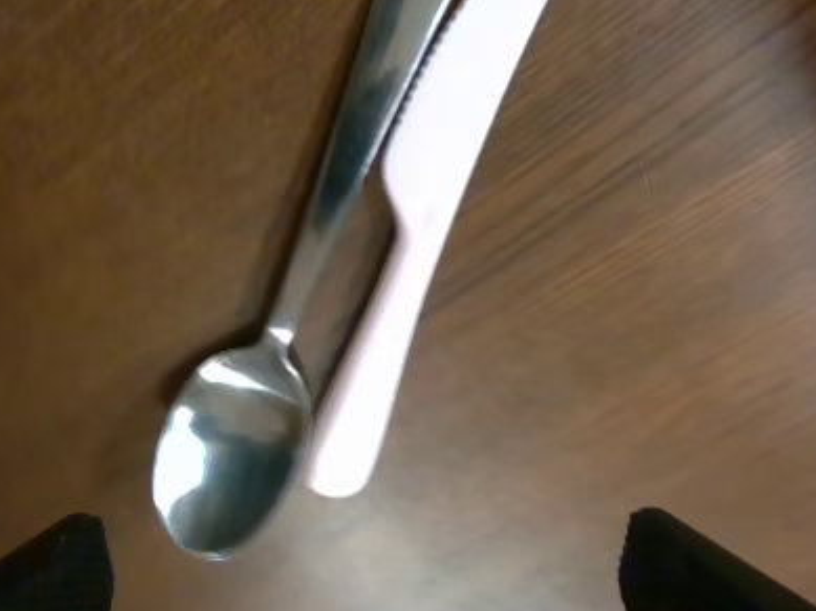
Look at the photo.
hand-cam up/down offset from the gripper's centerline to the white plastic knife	Up 3.7 cm
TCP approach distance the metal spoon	9.6 cm
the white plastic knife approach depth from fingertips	10.3 cm
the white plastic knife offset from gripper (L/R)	Right 1.8 cm
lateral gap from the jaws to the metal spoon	Left 3.8 cm
